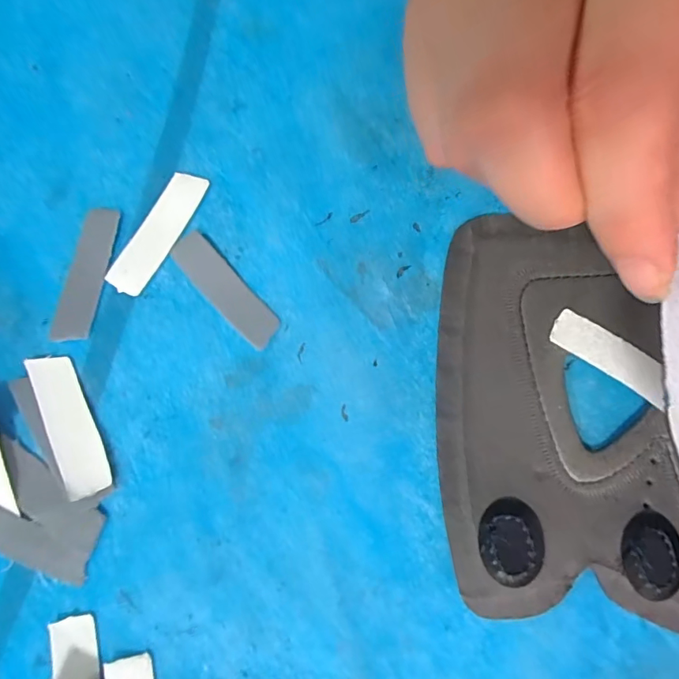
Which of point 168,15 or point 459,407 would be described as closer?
point 459,407

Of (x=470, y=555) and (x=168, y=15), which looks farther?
(x=168, y=15)

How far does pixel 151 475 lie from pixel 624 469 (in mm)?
150

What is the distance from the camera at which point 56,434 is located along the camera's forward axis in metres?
0.147

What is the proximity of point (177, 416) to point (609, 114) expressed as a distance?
0.460 ft

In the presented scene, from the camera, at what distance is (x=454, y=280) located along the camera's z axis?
0.523ft

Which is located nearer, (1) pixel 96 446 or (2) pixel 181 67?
(1) pixel 96 446

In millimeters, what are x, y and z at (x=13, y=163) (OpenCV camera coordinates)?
(-117, -63, 167)

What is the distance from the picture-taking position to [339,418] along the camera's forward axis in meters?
0.149

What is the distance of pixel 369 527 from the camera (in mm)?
146

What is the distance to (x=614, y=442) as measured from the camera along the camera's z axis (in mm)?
149

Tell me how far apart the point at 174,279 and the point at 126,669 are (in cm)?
11.9

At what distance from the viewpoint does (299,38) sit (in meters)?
0.175

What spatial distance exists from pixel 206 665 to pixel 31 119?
19.4 centimetres

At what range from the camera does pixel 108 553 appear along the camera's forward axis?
0.468 ft

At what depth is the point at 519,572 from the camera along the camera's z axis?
0.452ft

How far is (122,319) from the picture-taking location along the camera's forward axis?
157 mm

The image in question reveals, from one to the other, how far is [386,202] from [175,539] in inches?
5.21

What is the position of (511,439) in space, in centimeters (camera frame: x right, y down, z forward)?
(5.5, 3.2, 14.9)

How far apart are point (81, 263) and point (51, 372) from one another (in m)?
0.038

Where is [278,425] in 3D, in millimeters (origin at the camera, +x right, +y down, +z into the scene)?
(-20, 28, 152)
